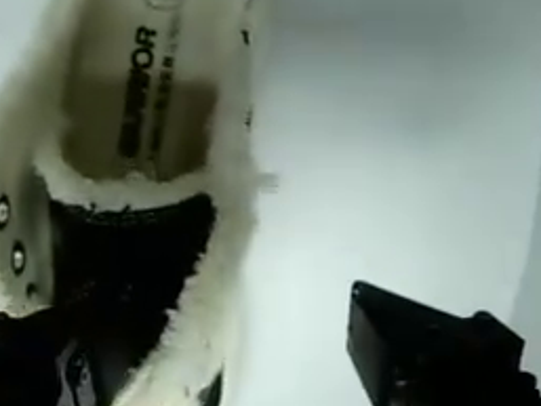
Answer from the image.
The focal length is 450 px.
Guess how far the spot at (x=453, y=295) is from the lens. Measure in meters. 0.209
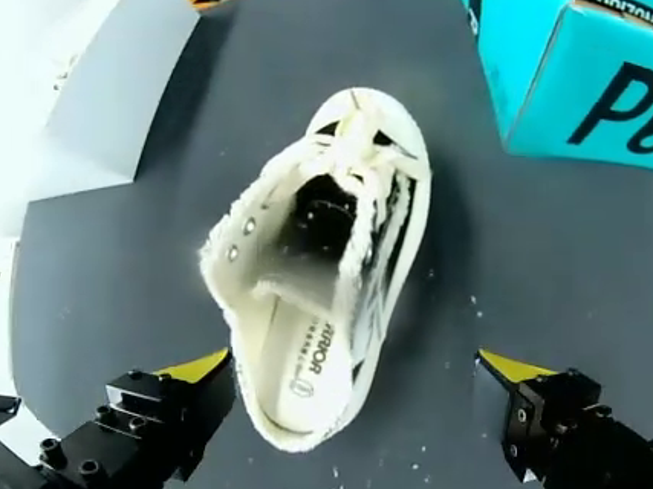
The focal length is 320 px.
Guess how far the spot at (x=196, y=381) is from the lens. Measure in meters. 0.082
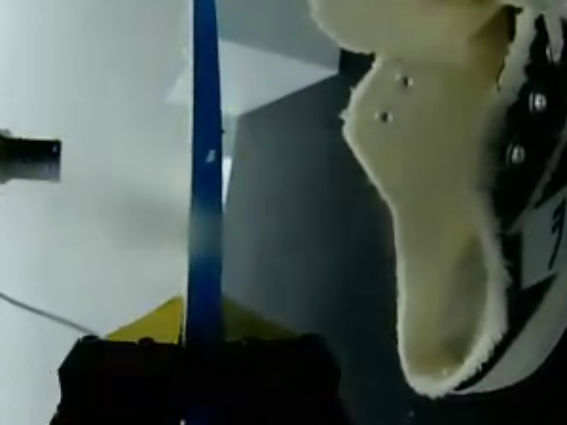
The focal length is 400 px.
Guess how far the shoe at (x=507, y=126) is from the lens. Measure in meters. 0.100
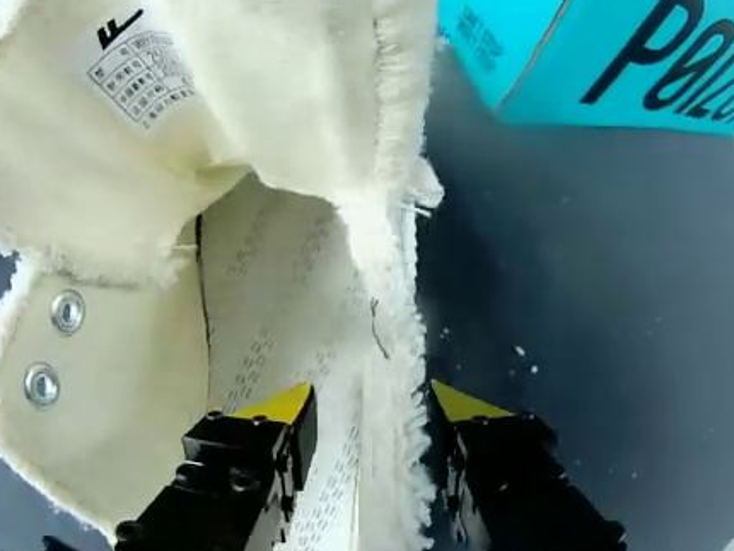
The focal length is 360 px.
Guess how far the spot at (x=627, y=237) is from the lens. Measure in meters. 0.174
